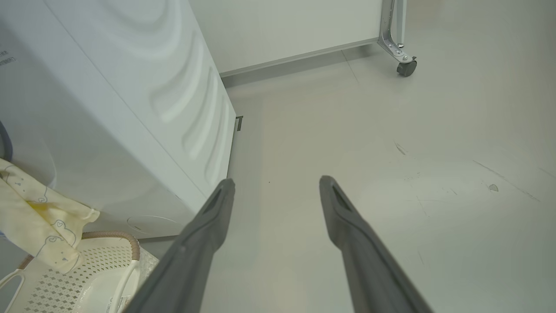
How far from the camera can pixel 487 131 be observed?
20.34 inches

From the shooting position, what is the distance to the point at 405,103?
2.113 ft

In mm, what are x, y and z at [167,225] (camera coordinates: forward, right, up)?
(421, -224, -143)

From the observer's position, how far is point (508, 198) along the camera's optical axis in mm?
403

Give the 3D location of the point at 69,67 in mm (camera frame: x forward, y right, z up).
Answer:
(207, -216, 89)

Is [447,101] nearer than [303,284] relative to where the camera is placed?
No

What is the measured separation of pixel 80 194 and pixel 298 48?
74.1 centimetres

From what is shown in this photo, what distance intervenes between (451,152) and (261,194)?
470 mm

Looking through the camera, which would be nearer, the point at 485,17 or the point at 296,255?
the point at 296,255

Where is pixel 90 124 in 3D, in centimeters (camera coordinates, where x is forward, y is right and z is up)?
(23.4, -21.5, 3.3)

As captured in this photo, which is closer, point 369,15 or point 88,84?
point 88,84

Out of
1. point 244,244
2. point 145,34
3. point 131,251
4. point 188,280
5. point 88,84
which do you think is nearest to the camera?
point 188,280

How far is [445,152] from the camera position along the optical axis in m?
0.51

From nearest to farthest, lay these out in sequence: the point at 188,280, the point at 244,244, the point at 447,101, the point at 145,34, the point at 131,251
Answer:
1. the point at 188,280
2. the point at 145,34
3. the point at 131,251
4. the point at 244,244
5. the point at 447,101

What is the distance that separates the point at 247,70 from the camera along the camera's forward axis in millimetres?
824

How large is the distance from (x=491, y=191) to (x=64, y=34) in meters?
0.72

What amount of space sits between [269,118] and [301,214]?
1.242 ft

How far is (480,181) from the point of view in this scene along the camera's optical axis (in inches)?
17.34

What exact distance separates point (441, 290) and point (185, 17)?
730 mm

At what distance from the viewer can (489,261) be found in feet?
1.13

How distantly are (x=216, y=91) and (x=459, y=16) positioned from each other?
114.3 cm

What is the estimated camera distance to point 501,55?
0.69 m

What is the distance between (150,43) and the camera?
34.1 cm
